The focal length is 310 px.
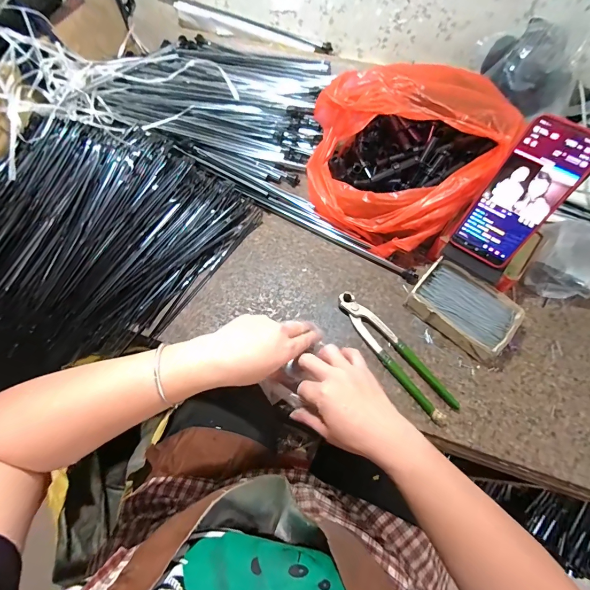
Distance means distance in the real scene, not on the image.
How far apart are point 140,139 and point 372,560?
2.089ft

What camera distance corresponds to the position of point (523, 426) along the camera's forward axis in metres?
0.385

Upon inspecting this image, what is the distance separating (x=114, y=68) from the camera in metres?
0.571

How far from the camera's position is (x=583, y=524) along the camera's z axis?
2.718ft

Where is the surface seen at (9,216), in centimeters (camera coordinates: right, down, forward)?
(-42.2, -11.6, 46.6)

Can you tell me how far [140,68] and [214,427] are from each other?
67.6 cm

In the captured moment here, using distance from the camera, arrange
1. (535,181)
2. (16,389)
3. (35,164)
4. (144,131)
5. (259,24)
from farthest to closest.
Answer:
(259,24)
(144,131)
(35,164)
(535,181)
(16,389)

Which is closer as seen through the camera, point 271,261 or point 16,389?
point 16,389

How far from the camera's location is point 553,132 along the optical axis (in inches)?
13.07

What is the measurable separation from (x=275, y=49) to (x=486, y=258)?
601mm

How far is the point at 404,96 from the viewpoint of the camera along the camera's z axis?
18.04 inches

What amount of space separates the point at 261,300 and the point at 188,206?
0.190m

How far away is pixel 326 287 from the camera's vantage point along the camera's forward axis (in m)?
0.470

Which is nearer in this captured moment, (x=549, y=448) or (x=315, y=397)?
(x=315, y=397)

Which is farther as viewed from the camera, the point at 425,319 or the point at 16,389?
the point at 425,319

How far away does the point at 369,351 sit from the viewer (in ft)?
1.396

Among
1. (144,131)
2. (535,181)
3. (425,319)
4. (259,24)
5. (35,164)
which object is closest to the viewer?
(535,181)

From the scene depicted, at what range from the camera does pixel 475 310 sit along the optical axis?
0.431 meters

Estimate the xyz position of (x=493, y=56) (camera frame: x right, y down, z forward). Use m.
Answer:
(0.329, -0.396, 0.522)

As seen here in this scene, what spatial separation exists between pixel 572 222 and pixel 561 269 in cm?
8.8

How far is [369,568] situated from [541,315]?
0.408 m

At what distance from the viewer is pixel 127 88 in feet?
1.950

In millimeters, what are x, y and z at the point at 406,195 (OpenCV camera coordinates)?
(154, -137, 432)
